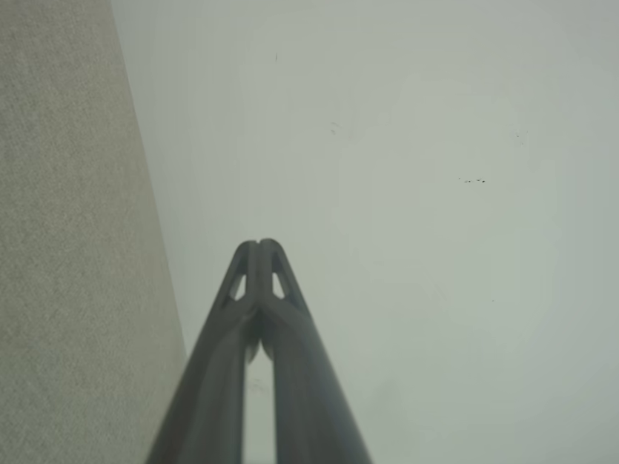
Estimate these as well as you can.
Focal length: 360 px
Question: What's the as-the-crow-flies distance from pixel column 591, row 136 to pixel column 267, row 53? Give it in centimetres. Round it. Use a full sentence.
Answer: Measured in 3D, the distance from pixel column 591, row 136 to pixel column 267, row 53 is 55 cm.

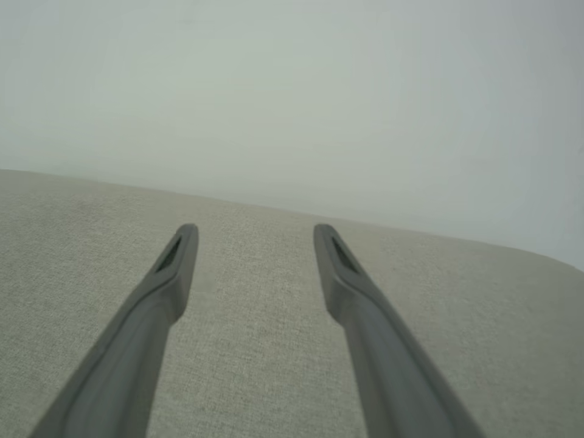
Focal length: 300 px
Question: What's the as-the-crow-flies distance from pixel column 510, row 418 to pixel column 569, row 20? Give it in centimetres. Round it. Use a full sentence.
Answer: Measured in 3D, the distance from pixel column 510, row 418 to pixel column 569, row 20 is 53 cm.

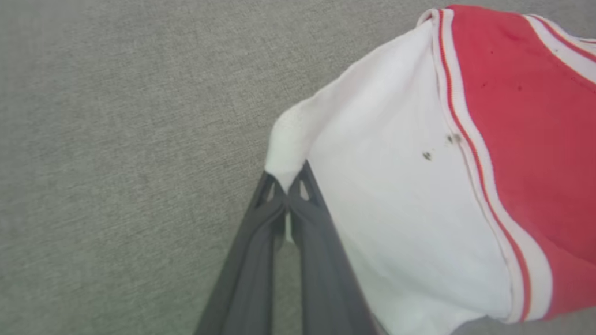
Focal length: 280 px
Question: What's the as-the-crow-flies distance from pixel column 565, row 161 to pixel column 408, row 147? Give it in centimetres. Round it. Use a full sentence.
Answer: Measured in 3D, the distance from pixel column 565, row 161 to pixel column 408, row 147 is 9 cm.

